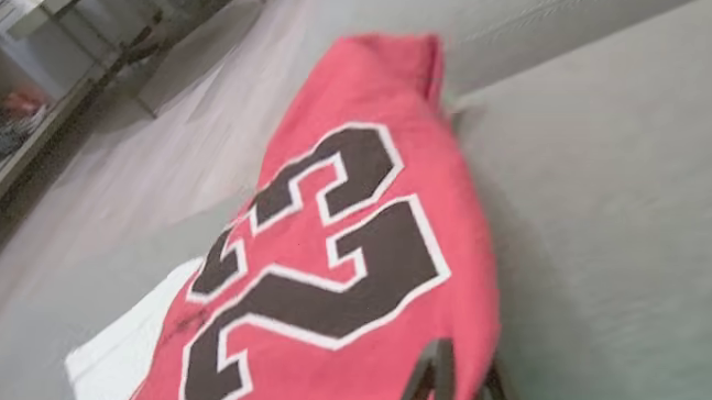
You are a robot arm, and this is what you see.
1. Camera distance of the surface at (79,370)? Answer in m. Digits only.
0.302
2. Is the surface at (170,133) less than 0.9 m out from the lens?
no
3. What's the distance to the surface at (382,85) from the camera position? Answer in m. Digits only.
0.220
4. What's the depth of the surface at (40,339) in this frame? Answer in m. Digits only.
0.377
5. Could you tell me how far apart the surface at (79,370) and the surface at (382,85) really are? Answer in m. Digits only.
0.223
6. Are the camera and the surface at (194,35) separated by more than 1 m?
yes
7. Let me check the distance from the surface at (482,2) to the surface at (170,133). Answer in m. Digits only.
1.696
8. Is the surface at (482,2) located more distant from the camera compared to the surface at (615,148)?
yes
